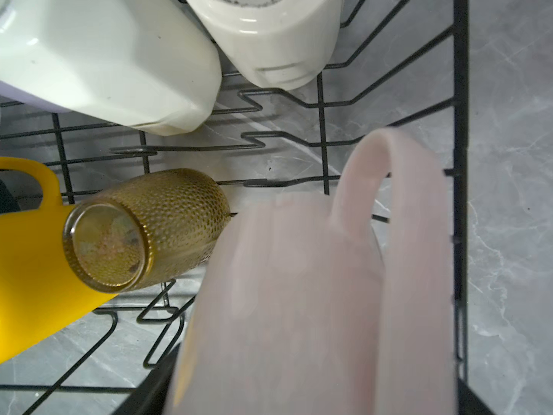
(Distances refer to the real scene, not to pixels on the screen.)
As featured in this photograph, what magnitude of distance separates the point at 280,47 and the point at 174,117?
84mm

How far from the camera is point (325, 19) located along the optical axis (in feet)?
0.417

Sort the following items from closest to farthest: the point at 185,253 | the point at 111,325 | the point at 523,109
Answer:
the point at 185,253 → the point at 523,109 → the point at 111,325

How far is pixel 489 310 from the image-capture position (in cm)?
20.6

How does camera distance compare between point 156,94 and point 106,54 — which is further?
point 156,94

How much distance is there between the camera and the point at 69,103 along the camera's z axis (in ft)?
0.411

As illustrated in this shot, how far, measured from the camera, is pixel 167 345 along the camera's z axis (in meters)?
0.270

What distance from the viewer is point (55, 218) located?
19.0 centimetres

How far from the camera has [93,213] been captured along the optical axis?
140 mm

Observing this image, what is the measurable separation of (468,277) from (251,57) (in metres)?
0.230

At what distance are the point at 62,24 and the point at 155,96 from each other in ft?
0.157

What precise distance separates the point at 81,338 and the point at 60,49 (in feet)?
0.960

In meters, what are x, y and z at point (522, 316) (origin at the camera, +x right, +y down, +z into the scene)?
(0.209, 0.086, 0.202)

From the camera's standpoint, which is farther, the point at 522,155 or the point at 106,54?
the point at 522,155

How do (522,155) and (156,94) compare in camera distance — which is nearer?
(156,94)

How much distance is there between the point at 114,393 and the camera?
284 mm

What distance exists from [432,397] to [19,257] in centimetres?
20.4

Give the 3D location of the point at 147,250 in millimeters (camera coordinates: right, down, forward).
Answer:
(-67, 21, 139)

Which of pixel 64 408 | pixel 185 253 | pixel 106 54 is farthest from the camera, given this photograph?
pixel 64 408

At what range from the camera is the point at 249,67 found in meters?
0.150

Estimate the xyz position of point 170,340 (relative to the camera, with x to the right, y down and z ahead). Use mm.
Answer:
(-107, 126, 269)

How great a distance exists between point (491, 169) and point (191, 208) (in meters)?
0.230

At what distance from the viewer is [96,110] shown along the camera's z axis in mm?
136
